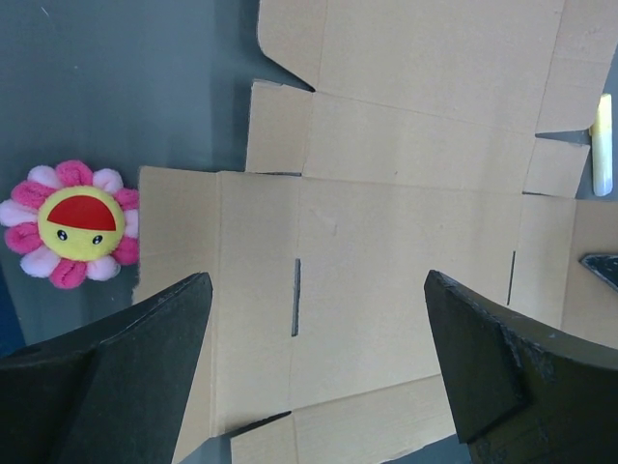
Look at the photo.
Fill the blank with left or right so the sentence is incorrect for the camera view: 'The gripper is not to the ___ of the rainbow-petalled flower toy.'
right
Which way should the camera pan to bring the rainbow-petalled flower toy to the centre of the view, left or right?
left
